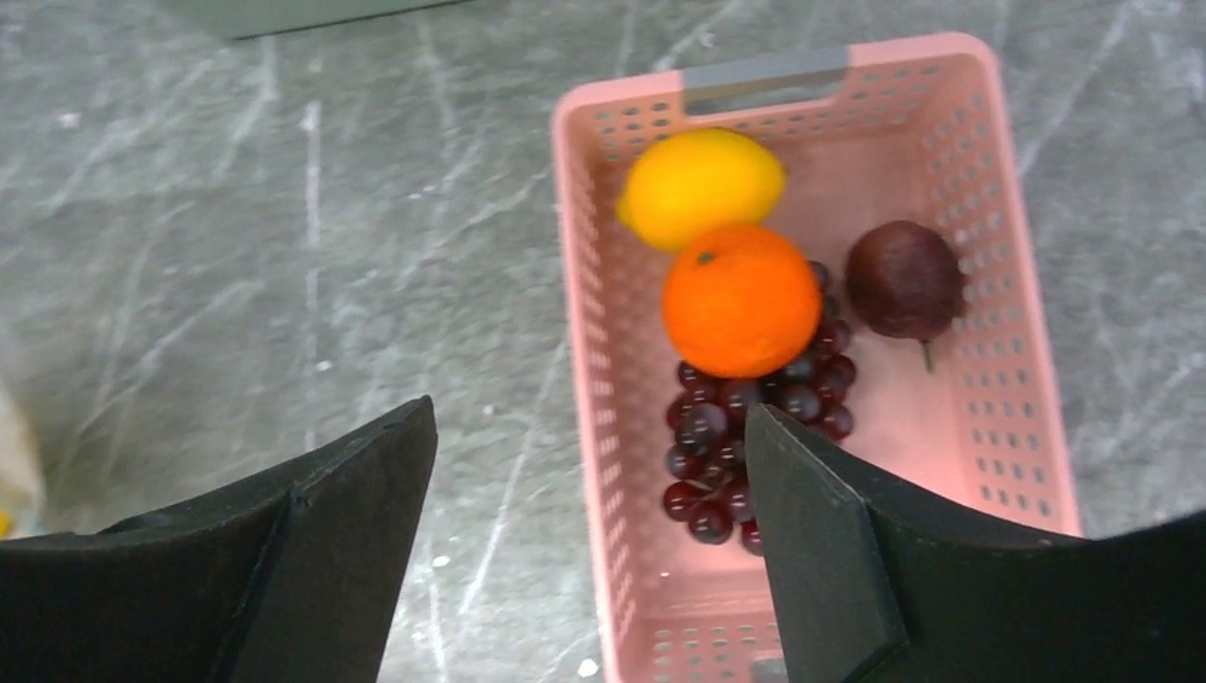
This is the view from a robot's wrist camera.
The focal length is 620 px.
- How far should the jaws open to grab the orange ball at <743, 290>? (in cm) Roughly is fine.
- 7 centimetres
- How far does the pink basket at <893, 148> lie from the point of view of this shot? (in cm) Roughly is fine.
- 36 centimetres
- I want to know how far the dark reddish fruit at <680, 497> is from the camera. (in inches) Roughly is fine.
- 12 inches
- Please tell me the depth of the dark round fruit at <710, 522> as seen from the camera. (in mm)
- 298 millimetres
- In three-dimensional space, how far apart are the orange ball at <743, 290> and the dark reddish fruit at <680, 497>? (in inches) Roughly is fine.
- 4 inches
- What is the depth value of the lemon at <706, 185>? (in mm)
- 315 millimetres
